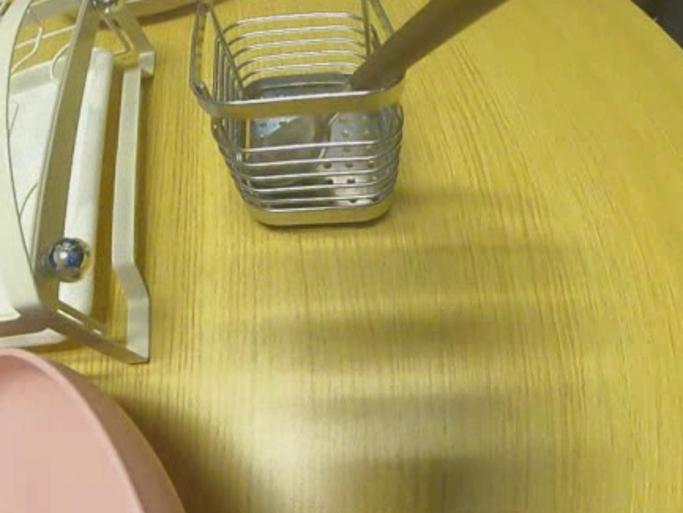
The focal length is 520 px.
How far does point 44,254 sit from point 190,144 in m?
0.154

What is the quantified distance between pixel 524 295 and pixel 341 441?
0.109 metres

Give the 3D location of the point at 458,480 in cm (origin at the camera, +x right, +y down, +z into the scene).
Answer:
(5.0, 9.4, 18.1)

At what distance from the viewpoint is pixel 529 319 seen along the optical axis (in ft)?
0.712

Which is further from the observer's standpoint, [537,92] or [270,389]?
[537,92]

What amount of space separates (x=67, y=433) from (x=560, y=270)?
0.734 feet

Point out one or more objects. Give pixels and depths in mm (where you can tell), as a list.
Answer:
- wire basket (298,116)
- pink plate (27,509): 154 mm
- spoon (469,5)
- round wooden table (508,376): 203 mm

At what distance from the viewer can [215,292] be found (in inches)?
8.97

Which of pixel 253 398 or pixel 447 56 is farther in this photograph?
pixel 447 56

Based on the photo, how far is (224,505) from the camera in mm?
176

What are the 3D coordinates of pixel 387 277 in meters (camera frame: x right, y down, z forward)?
(0.020, 0.010, 0.229)

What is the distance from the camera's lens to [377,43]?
21.9 cm

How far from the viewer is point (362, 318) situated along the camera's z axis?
0.219 meters

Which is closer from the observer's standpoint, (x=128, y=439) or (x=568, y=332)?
(x=128, y=439)

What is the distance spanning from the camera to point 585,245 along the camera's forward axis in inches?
9.33

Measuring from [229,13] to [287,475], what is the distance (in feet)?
1.184

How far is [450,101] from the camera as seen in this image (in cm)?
28.9

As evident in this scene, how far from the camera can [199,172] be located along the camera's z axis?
0.267 meters
